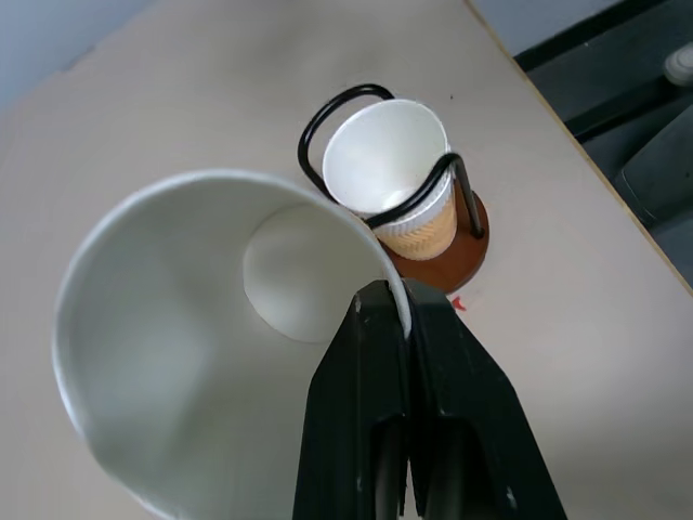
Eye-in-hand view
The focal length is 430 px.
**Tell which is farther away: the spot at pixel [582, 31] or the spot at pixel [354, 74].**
the spot at pixel [582, 31]

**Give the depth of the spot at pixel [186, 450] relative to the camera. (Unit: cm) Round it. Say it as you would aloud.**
nine centimetres

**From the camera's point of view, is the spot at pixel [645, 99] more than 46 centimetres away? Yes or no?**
yes

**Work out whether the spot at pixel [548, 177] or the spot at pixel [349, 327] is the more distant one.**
the spot at pixel [548, 177]

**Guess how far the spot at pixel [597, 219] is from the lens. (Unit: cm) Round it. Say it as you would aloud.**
twenty-nine centimetres

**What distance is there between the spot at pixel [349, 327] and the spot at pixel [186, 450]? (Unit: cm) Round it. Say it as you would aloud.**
five centimetres

